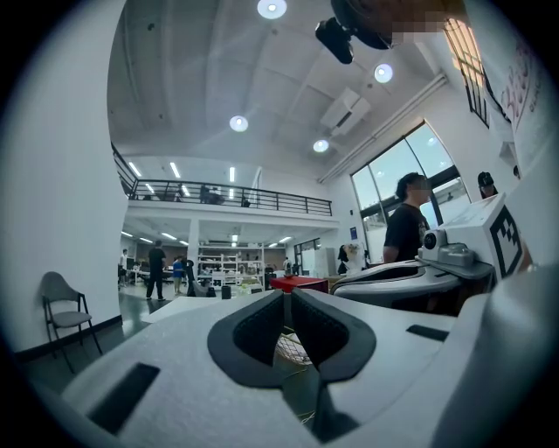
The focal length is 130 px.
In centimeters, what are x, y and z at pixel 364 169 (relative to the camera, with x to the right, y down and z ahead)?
(323.6, -225.4, 467.6)

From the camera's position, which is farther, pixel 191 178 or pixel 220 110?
pixel 191 178

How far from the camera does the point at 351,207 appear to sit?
5.028 metres

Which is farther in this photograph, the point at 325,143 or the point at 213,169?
the point at 213,169

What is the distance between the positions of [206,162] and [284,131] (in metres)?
3.548

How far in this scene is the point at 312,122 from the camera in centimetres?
429.4

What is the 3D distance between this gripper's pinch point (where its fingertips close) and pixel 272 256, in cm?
835.9

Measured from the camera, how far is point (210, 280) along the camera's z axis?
3157 millimetres

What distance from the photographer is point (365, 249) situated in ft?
14.264

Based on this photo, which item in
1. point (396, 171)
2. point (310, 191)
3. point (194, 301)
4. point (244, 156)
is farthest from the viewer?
point (310, 191)

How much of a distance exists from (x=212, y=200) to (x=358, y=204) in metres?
5.467

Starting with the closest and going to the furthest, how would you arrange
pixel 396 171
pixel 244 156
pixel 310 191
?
pixel 396 171
pixel 244 156
pixel 310 191

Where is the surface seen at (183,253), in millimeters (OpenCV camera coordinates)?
(-5764, 1627, 6435)

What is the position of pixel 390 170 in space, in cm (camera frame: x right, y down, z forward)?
(365.5, -188.7, 366.4)

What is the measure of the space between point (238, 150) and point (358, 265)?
6.394 meters

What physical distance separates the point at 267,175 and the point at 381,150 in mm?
4597

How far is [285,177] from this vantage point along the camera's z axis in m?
5.627

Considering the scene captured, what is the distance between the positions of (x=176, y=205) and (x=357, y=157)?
6.444 m

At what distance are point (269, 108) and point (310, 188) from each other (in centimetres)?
366.2

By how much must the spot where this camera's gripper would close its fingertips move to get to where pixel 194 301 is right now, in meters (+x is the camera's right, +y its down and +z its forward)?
(-0.828, 0.642, 0.860)

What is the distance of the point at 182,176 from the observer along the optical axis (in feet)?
17.984

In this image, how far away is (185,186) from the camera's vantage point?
388.6 centimetres

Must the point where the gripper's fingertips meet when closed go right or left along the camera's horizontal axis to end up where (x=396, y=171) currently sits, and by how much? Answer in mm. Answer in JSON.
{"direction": "right", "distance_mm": 3738}

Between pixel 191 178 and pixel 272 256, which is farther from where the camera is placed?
pixel 272 256

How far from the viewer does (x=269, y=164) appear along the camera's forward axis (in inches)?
214.96

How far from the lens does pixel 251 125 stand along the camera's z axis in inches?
168.84

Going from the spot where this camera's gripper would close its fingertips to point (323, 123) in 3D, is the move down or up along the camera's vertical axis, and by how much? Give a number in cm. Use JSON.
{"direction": "up", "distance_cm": 339.2}
